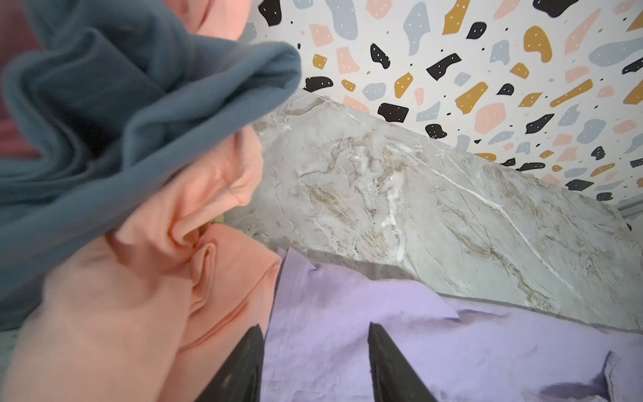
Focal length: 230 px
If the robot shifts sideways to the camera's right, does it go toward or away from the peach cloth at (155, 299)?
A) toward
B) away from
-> B)
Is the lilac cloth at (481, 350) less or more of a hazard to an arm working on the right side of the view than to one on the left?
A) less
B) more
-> B)
